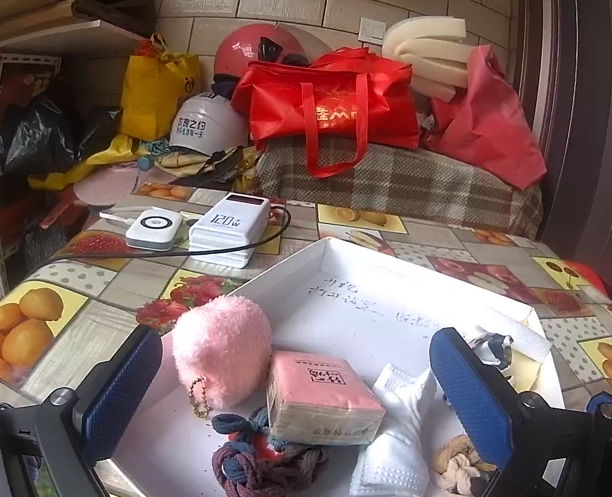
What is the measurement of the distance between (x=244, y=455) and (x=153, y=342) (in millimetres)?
64

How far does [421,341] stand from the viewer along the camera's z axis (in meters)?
0.269

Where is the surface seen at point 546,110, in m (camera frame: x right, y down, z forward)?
(0.694, -0.388, 0.674)

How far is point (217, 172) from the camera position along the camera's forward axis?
71.4 centimetres

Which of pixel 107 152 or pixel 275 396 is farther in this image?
pixel 107 152

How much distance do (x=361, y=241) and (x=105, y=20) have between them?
74.0cm

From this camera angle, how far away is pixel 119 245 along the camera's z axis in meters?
0.330

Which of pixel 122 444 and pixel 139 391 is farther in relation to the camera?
pixel 122 444

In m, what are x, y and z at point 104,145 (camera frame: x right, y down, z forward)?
(-0.521, -0.267, 0.694)

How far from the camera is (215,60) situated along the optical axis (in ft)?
2.366

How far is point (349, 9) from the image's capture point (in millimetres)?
812

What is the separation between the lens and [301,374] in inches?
6.13

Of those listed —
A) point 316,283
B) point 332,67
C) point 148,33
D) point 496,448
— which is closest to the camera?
point 496,448

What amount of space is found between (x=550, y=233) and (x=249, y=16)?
3.603 ft

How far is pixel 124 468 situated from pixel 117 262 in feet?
0.755

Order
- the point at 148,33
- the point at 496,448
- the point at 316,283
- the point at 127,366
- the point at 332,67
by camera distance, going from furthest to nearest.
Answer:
the point at 148,33, the point at 332,67, the point at 316,283, the point at 127,366, the point at 496,448

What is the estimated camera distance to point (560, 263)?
0.513 metres

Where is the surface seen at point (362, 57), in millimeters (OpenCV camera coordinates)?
(135, -445, 654)

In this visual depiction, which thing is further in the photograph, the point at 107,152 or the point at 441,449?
the point at 107,152

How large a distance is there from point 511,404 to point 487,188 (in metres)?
0.730

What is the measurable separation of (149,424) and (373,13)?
112.2cm

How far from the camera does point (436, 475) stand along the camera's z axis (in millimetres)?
142

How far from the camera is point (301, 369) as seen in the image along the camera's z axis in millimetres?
163
